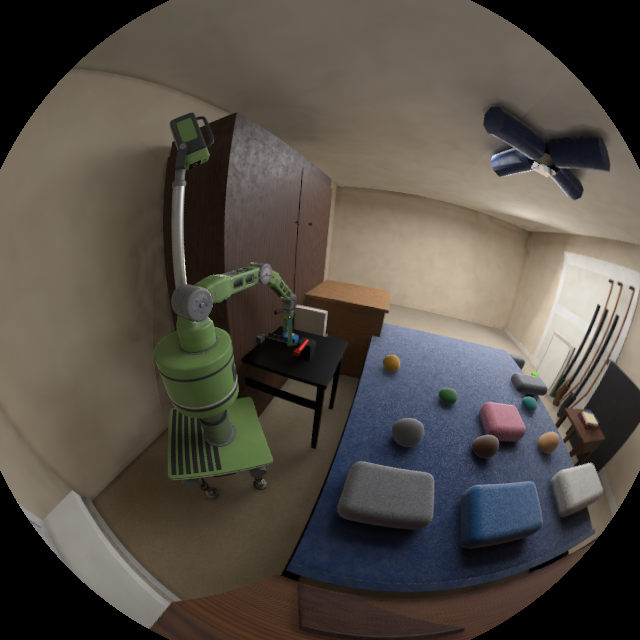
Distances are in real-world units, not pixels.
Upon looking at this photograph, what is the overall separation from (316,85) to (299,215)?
1126 millimetres

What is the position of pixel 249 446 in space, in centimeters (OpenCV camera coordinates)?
(-37.7, 67.6, 95.8)

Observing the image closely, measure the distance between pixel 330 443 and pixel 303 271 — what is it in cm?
158.5

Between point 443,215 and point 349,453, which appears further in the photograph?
point 443,215

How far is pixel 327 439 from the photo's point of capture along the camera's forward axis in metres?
1.591

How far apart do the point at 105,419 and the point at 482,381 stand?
298.4cm

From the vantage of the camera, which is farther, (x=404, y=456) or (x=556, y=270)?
(x=556, y=270)

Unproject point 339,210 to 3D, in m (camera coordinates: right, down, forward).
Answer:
(0.465, -2.610, 4.610)

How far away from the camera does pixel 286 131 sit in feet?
5.404

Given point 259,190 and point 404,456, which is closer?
point 404,456

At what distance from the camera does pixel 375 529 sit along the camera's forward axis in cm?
54.3

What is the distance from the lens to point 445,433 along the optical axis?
1.009 m

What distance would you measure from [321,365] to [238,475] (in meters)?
1.041

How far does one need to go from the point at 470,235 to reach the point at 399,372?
14.062 ft

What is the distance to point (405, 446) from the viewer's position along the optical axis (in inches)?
36.04

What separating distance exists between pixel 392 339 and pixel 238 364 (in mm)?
1500

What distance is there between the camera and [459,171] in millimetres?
1879

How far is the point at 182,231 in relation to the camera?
2.208 ft

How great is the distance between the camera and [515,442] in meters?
0.823

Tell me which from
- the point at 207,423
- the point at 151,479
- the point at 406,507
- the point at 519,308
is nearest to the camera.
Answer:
the point at 406,507

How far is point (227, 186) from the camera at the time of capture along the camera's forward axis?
2.747ft

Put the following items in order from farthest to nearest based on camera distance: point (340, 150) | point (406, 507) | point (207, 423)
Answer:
1. point (340, 150)
2. point (207, 423)
3. point (406, 507)

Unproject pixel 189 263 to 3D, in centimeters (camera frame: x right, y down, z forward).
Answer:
(-78.3, -33.9, 108.4)
